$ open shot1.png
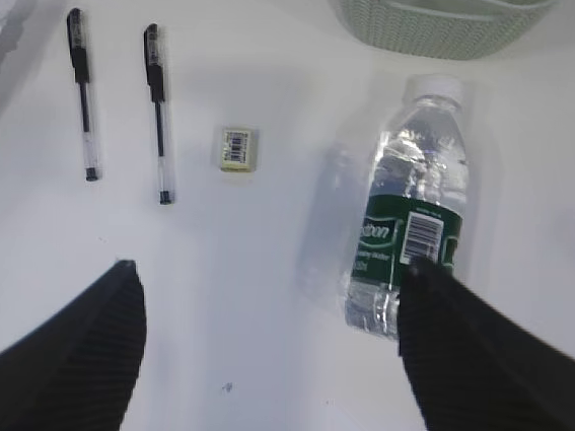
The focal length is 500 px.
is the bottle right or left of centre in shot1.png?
right

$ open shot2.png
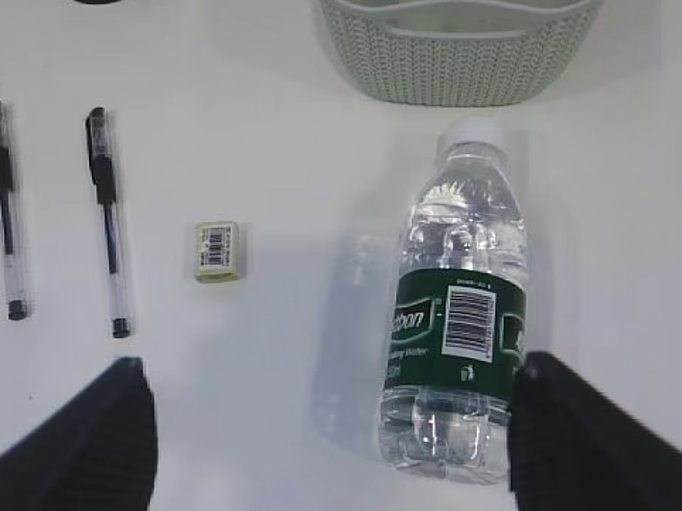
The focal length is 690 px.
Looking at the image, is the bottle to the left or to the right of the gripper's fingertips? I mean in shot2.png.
right

